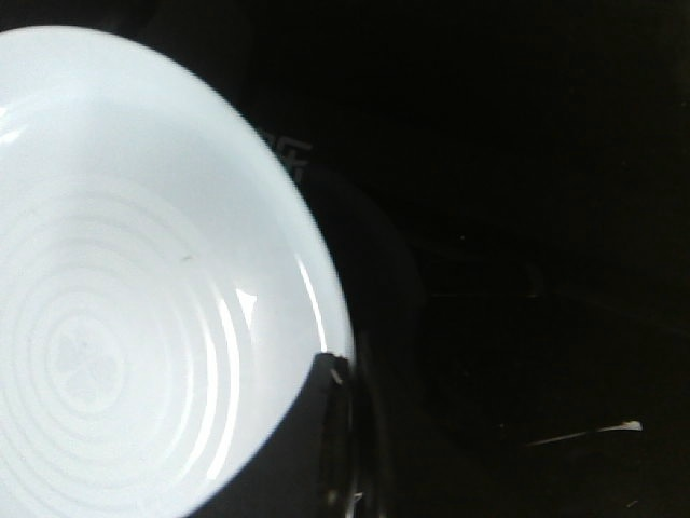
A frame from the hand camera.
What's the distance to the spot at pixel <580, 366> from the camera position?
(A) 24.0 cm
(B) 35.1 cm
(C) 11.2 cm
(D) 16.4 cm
D
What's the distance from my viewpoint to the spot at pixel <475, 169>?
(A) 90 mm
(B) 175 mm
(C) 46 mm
B
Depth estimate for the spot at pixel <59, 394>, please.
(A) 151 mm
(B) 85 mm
A
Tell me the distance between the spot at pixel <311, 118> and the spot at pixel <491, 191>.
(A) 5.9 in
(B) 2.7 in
B
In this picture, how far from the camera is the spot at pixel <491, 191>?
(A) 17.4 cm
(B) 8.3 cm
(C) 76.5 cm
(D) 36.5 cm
A
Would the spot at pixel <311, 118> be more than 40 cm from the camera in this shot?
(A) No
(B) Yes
A
